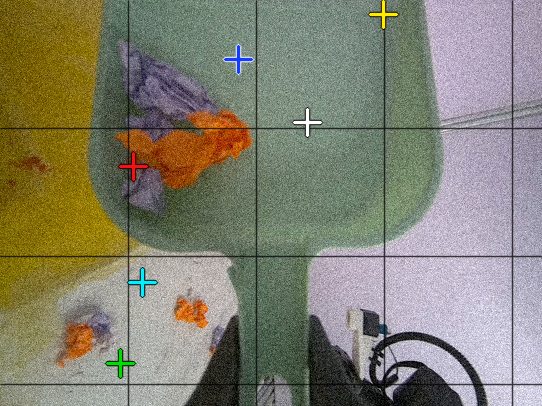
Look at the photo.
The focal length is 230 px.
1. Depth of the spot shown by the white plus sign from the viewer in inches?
4.9
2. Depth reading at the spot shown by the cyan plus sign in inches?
15.5
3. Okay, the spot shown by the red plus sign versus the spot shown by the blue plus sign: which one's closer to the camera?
spot shown by the red plus sign
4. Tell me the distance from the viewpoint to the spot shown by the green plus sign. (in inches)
13.7
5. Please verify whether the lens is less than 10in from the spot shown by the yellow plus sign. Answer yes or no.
Yes
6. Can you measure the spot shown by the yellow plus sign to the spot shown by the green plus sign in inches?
19.2
